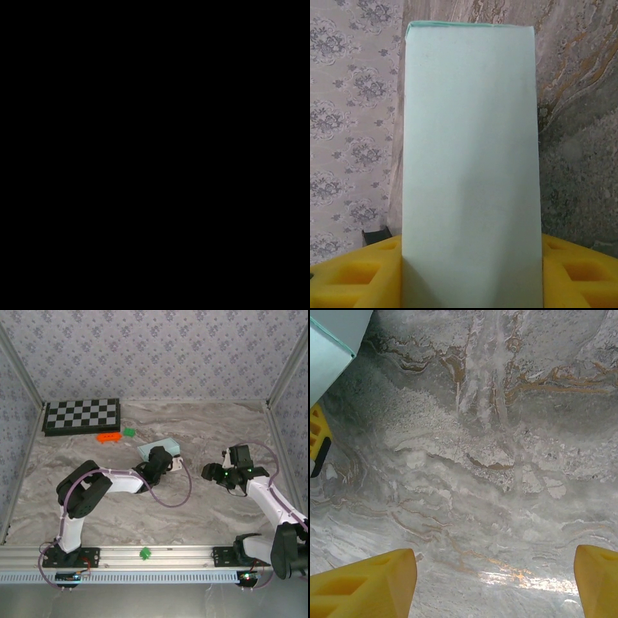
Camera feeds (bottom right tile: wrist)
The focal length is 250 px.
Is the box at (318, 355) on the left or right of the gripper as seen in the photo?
left
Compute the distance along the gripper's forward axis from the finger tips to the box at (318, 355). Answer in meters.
0.113 metres
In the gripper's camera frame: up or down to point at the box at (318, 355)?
up
